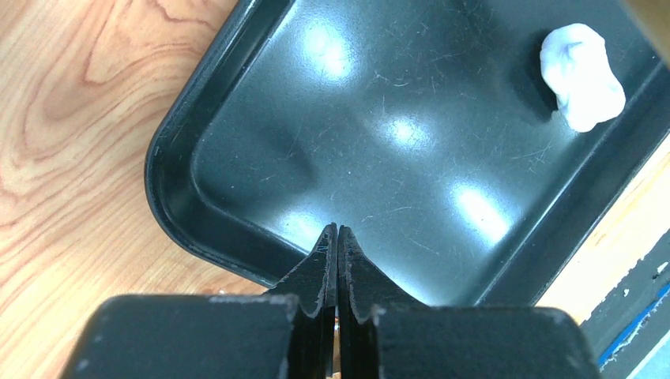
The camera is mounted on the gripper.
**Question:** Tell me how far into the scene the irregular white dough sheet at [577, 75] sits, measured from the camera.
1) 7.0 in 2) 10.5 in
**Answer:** 1)

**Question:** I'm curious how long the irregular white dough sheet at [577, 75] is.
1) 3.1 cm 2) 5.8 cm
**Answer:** 2)

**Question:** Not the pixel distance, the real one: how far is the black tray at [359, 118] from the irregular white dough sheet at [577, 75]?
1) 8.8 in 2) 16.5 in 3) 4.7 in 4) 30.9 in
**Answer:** 3)

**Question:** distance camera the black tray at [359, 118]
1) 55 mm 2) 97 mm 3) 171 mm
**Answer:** 3)

